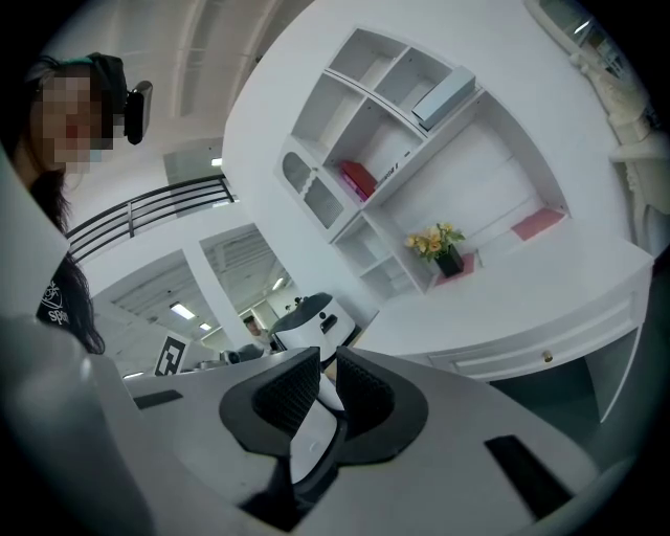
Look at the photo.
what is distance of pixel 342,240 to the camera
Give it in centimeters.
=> Roughly 102.5 centimeters
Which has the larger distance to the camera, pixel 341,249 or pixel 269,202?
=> Pixel 269,202
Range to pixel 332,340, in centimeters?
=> Roughly 124.3 centimeters
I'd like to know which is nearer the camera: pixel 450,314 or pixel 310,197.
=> Pixel 450,314
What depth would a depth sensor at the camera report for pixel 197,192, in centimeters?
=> Roughly 203.3 centimeters
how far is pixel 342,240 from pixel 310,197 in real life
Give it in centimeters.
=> Roughly 34.3 centimeters
